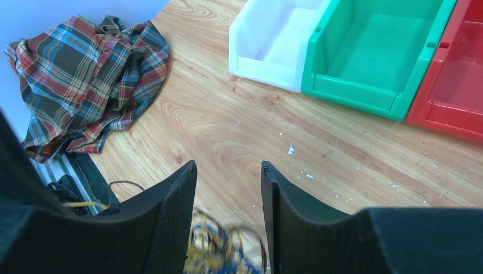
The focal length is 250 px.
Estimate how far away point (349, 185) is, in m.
0.278
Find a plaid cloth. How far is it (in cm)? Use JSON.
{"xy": [85, 80], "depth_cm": 41.8}
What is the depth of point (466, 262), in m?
0.030
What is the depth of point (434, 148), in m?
0.262
